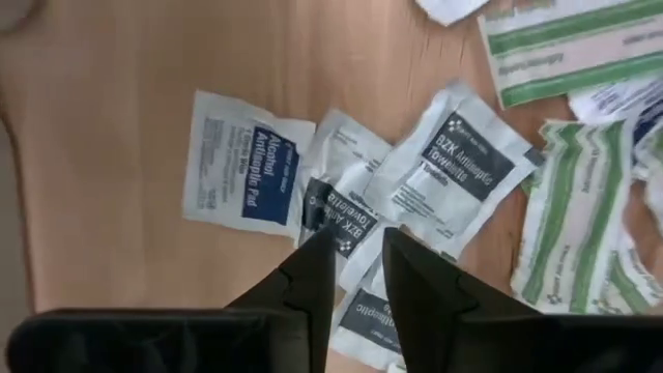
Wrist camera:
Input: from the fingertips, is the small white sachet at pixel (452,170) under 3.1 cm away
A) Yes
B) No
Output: B) No
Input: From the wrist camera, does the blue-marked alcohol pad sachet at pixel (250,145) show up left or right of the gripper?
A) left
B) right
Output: A) left
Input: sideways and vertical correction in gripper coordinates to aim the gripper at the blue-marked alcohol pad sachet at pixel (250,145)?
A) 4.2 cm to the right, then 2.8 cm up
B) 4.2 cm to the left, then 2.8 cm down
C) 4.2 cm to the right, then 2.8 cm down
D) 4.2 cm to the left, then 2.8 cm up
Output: D) 4.2 cm to the left, then 2.8 cm up
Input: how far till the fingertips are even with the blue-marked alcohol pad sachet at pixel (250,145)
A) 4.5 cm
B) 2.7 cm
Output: B) 2.7 cm
